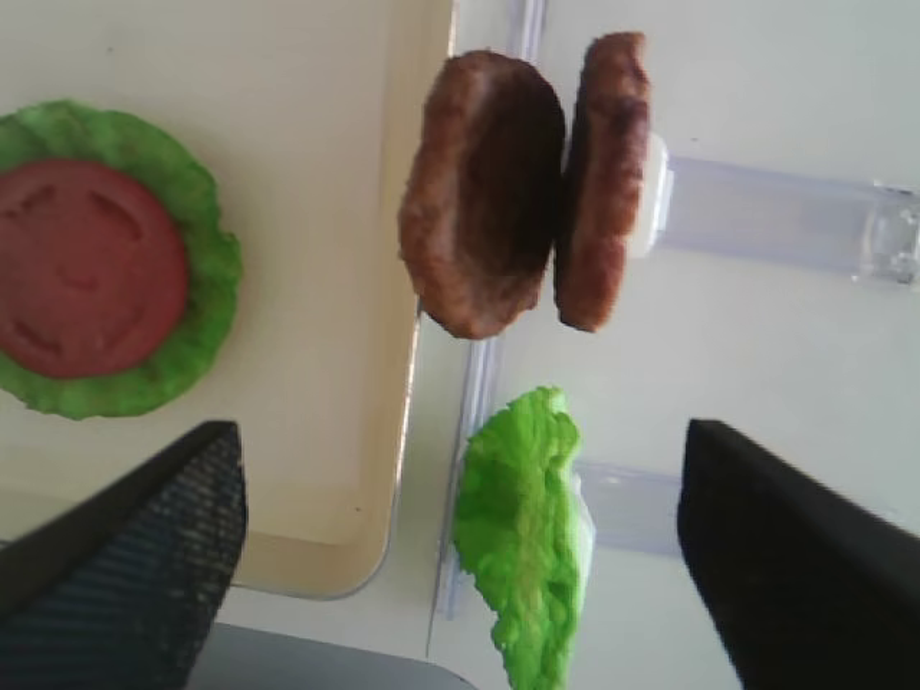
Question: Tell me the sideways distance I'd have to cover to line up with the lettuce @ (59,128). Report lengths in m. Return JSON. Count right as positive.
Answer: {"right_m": -0.146}

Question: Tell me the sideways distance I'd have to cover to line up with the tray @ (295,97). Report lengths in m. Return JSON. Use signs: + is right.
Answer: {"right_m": -0.064}

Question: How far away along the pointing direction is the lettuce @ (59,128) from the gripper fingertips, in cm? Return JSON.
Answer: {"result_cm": 16.2}

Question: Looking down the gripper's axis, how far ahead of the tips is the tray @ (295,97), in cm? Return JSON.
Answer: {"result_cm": 18.1}

